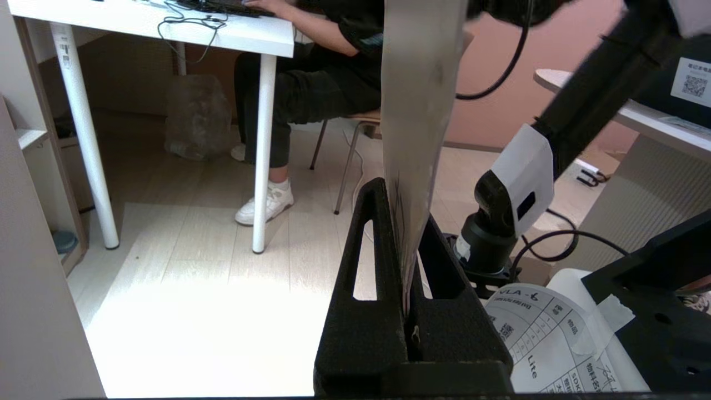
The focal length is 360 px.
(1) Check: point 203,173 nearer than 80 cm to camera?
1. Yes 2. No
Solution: 2.
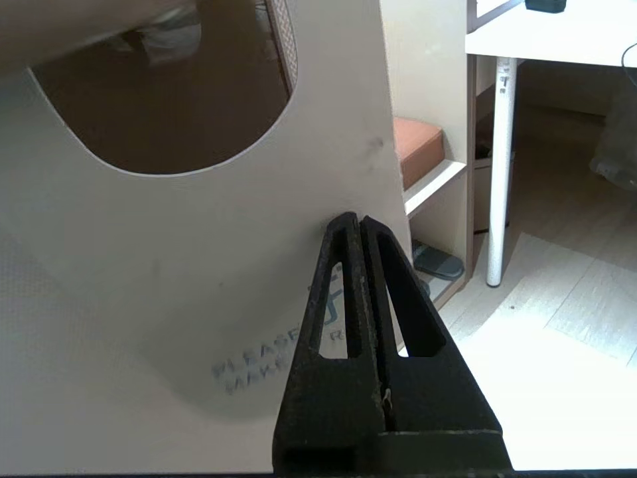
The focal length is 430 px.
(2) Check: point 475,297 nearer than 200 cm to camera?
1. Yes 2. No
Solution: 1.
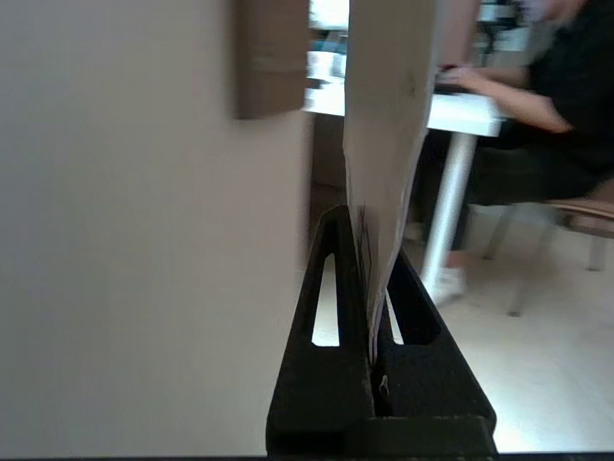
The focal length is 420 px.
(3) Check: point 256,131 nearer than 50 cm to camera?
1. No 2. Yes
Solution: 2.
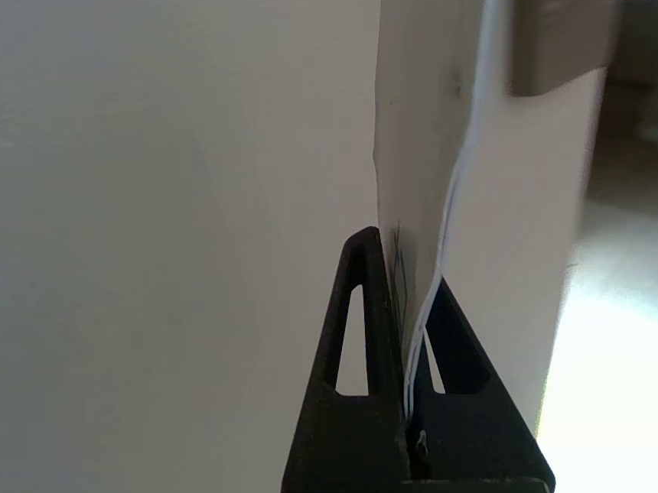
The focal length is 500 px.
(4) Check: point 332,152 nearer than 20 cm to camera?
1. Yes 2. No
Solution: 2.
